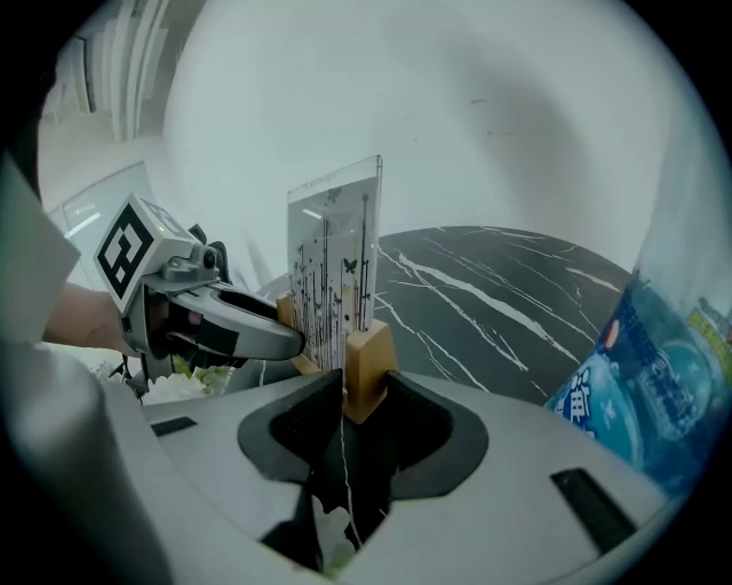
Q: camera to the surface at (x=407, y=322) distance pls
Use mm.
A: 177 millimetres
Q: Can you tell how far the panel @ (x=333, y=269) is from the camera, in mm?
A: 108 millimetres
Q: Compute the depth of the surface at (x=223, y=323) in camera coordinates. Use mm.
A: 94 millimetres
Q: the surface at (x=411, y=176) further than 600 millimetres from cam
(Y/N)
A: N
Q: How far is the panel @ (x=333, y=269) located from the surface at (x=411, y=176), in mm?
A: 409 millimetres
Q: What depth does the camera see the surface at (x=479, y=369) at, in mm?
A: 110 millimetres
